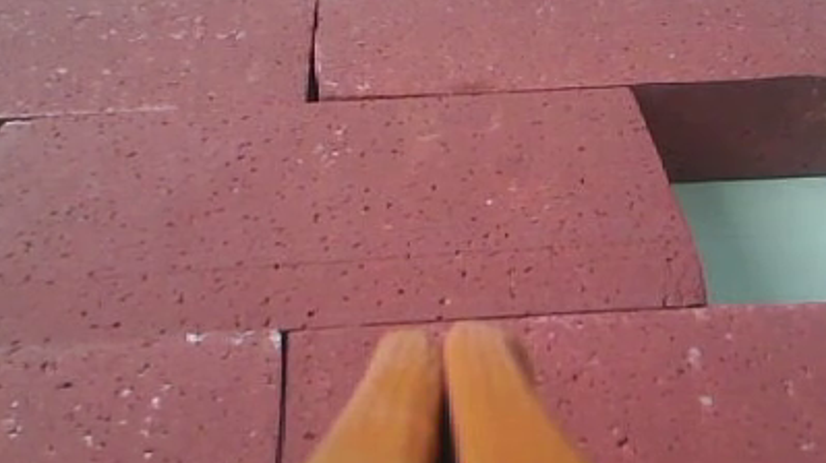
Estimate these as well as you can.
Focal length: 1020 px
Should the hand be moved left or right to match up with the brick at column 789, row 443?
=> right
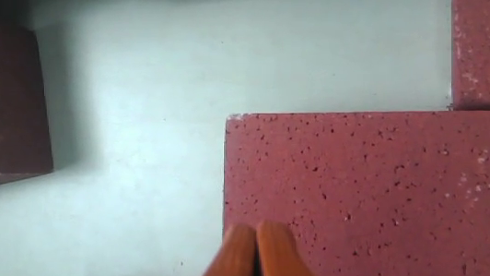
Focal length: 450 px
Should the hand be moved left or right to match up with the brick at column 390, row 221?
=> right
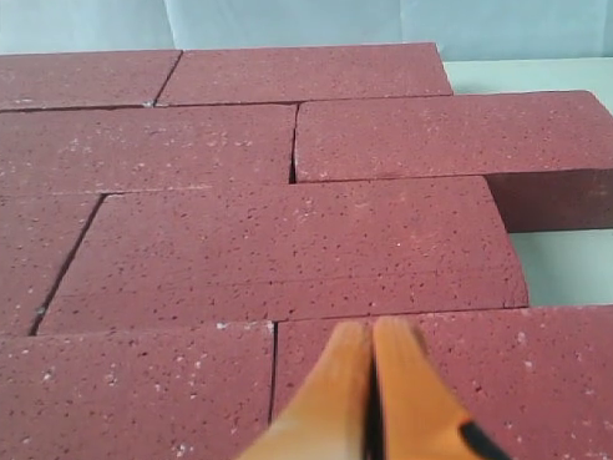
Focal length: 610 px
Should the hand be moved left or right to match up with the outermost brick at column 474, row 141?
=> right
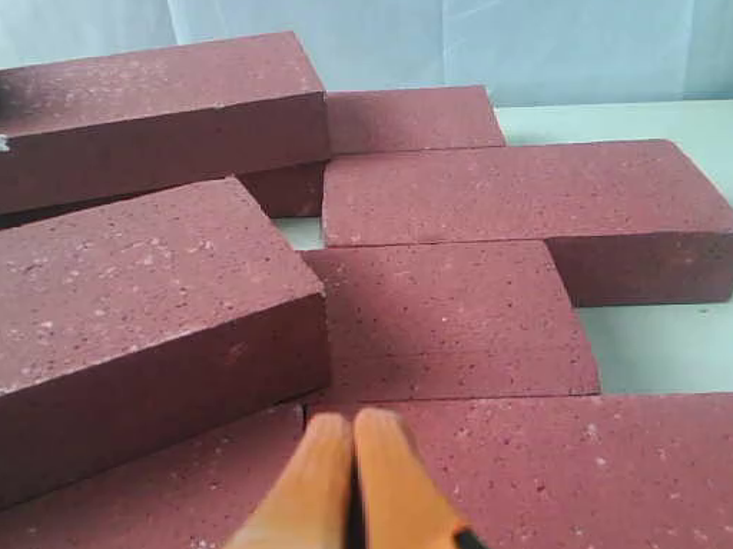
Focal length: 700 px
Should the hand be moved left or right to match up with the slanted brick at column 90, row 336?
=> left
